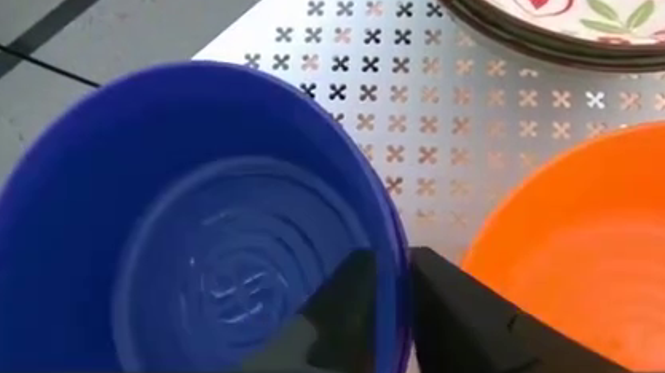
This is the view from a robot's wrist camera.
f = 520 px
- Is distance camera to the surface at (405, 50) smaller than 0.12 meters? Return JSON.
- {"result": false}
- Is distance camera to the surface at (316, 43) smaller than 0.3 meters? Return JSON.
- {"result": true}
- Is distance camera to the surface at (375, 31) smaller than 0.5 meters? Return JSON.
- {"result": true}
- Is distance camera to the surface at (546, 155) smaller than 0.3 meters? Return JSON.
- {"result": true}
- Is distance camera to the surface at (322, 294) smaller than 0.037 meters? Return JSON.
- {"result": false}
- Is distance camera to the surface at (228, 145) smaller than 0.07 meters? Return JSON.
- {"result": false}
